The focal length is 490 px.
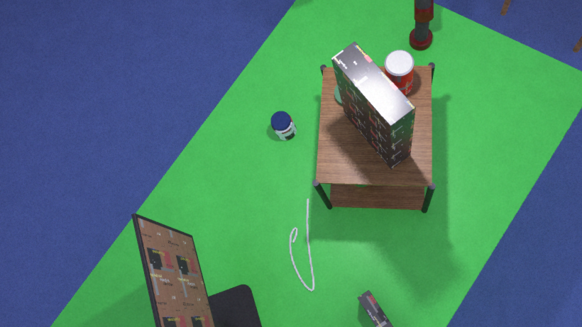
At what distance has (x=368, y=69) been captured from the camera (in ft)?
3.050

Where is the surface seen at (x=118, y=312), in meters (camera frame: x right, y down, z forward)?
(-0.517, 0.448, 1.489)

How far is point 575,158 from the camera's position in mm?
2157

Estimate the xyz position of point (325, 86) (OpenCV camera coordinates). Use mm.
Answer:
(88, -196, 1255)

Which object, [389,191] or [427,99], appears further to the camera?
[389,191]

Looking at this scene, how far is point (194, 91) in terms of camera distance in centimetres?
263.4

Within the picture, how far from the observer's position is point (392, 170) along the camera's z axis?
1.158 metres

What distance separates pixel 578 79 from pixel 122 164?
2.099 meters

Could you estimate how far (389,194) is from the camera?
142.2cm

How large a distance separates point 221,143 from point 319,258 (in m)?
0.484

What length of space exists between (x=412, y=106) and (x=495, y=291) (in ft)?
4.879

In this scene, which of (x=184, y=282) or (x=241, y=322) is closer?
(x=184, y=282)

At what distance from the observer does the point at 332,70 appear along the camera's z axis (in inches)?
49.78

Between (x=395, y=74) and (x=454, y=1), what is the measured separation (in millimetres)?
1643

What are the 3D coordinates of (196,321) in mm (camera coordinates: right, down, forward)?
(-222, 374, 1167)

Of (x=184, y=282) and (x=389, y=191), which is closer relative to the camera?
(x=184, y=282)

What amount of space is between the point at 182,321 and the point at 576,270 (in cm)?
171.2

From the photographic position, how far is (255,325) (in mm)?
1389

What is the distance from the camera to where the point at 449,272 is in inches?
52.67

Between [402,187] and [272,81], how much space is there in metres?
0.546

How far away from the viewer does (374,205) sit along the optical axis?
1422 millimetres
